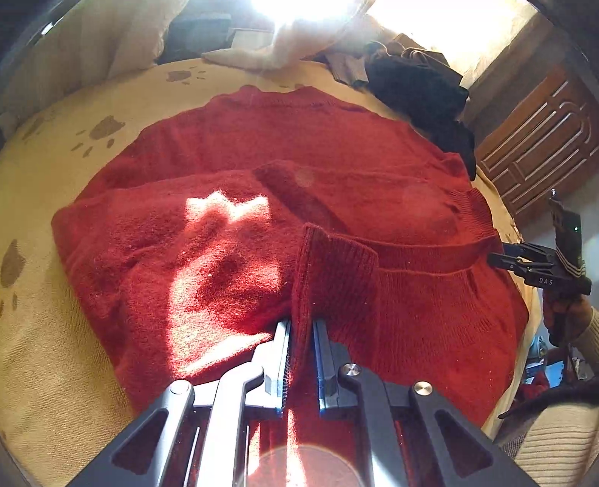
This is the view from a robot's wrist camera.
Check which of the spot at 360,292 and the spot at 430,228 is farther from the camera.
The spot at 430,228.
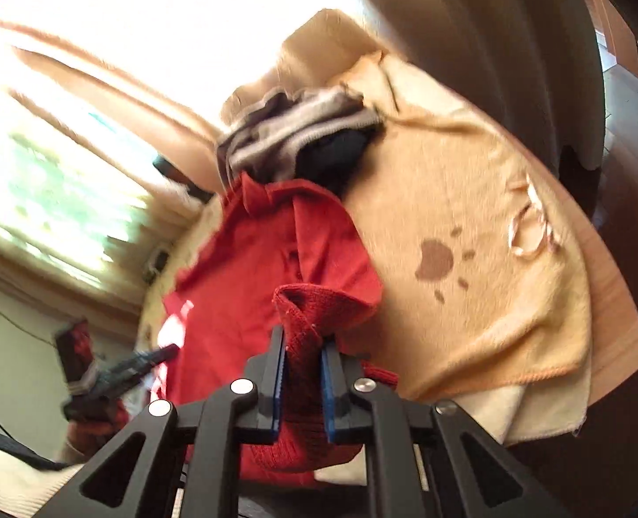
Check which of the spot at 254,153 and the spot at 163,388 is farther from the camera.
The spot at 163,388.
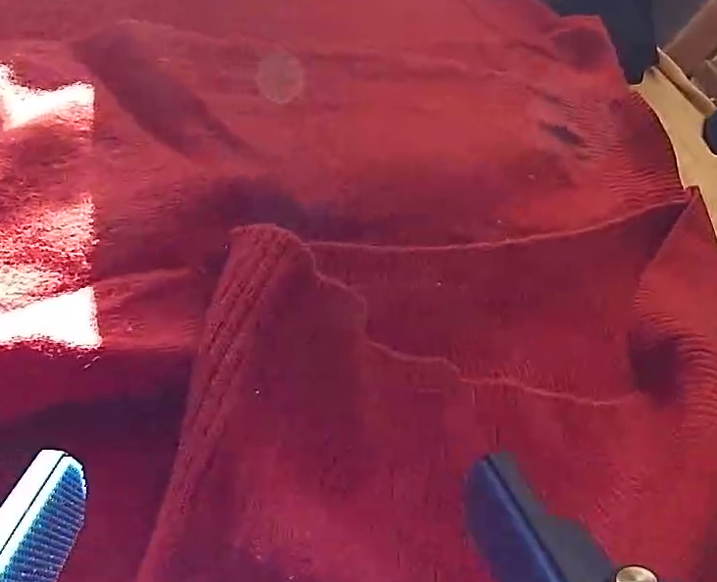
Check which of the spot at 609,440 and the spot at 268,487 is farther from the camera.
The spot at 609,440.
